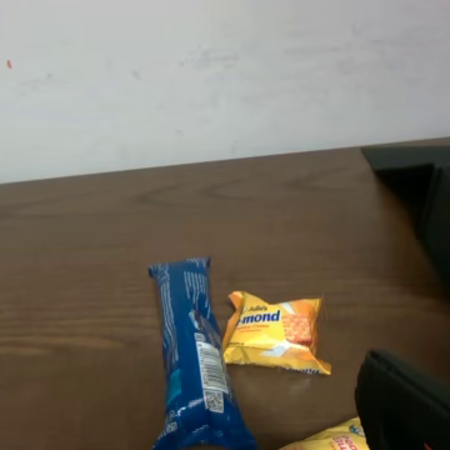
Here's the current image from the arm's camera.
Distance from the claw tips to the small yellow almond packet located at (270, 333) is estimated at 20.1 centimetres.
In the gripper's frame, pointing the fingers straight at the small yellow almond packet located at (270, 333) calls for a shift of 7.2 centimetres right and 11.6 centimetres down.
